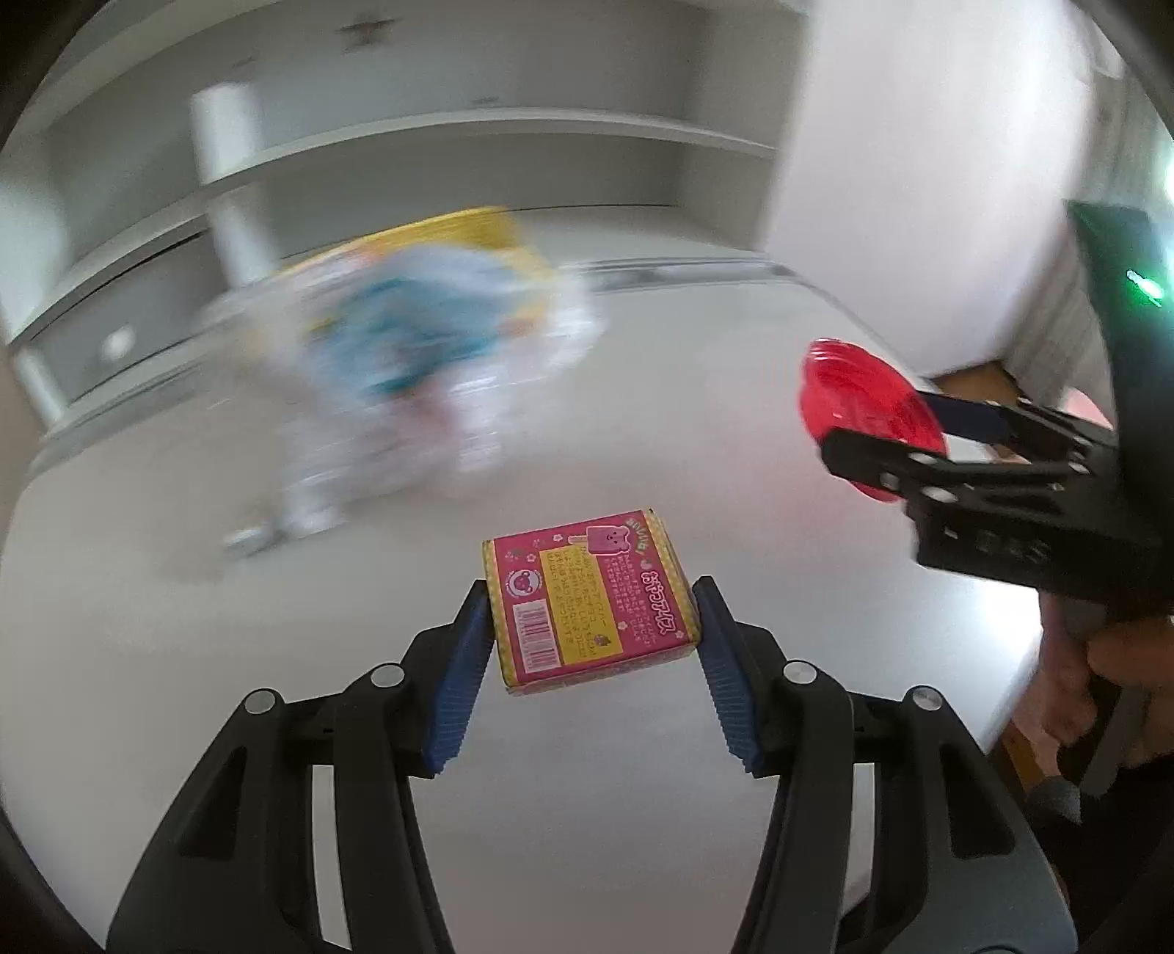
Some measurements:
Work out how far the printed wrapper is from the camera's viewpoint.
108 mm
how wide the printed wrapper is?
49 mm
